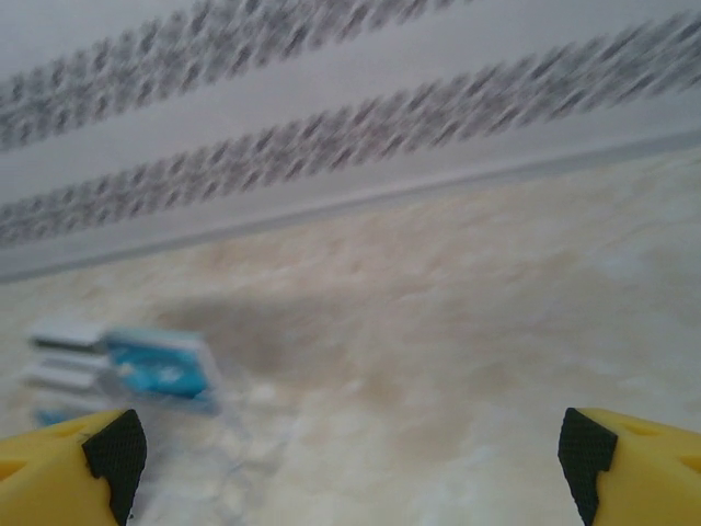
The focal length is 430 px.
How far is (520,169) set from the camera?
461 millimetres

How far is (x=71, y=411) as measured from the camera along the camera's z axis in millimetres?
332

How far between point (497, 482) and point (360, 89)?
36.3 centimetres

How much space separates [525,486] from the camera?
0.259 metres

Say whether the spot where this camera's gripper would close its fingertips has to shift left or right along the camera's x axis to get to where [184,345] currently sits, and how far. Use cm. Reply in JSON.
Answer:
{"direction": "left", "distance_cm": 10.3}

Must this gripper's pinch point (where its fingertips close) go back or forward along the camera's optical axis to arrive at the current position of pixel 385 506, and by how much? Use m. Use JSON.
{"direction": "forward", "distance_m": 0.184}

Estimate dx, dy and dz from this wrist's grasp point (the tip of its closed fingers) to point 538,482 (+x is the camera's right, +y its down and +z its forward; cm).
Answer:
(11.3, 9.5, 16.5)

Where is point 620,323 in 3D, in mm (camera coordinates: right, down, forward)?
(194, 40, 307)

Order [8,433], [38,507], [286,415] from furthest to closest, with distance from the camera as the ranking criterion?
[8,433] > [286,415] > [38,507]

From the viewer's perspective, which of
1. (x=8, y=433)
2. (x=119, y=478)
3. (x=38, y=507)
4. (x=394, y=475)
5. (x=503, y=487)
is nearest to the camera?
(x=38, y=507)

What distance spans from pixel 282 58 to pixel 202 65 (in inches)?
3.22

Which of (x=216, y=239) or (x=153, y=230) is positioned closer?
(x=216, y=239)

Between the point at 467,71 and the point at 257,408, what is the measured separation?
362mm

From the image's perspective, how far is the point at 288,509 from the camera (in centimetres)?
29.6

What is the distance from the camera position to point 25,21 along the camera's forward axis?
40.4 centimetres

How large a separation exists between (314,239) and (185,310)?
164 mm

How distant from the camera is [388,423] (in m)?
0.315

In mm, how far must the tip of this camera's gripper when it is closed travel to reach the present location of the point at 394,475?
224

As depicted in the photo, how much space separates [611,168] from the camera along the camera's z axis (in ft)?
1.345

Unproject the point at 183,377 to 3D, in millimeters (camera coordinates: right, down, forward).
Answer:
(-107, 70, 274)

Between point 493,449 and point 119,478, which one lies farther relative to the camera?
point 493,449

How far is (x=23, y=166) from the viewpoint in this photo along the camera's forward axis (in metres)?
0.536

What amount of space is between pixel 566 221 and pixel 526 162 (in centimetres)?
10.7

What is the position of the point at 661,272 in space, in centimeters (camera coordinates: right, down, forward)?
(23.5, 0.3, 32.3)

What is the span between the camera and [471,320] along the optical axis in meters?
0.350

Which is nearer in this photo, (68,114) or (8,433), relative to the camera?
(8,433)

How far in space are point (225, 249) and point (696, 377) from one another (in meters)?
0.466
